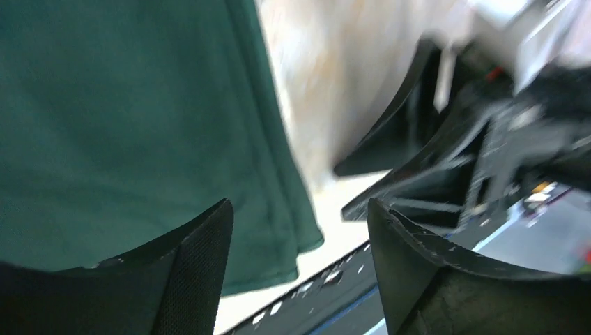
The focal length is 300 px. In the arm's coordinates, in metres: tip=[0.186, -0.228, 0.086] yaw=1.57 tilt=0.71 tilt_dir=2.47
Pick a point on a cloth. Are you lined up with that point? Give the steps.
Cloth: pixel (142, 136)
Spot straight below the gripper: (249, 163)
Gap right in the image ≈ -0.064 m
Gap up in the image ≈ 0.027 m
Image right, in the arm's axes = (cos(yaw), sin(yaw)) = (cos(1.57), sin(1.57)) = (0.001, 1.000)
Image up, in the arm's axes = (-sin(yaw), cos(yaw)) = (-1.000, 0.001)
Move = gap right * image right + gap up * image up = -0.064 * (0.001, 1.000) + 0.027 * (-1.000, 0.001) = (-0.027, -0.064) m
Target = tip + move = (0.186, -0.228) + (-0.027, -0.064) = (0.159, -0.292) m
Length of the move = sqrt((-0.027)^2 + (-0.064)^2) = 0.069 m
Lined up (within 0.02 m)? 0.069 >= 0.02, so no
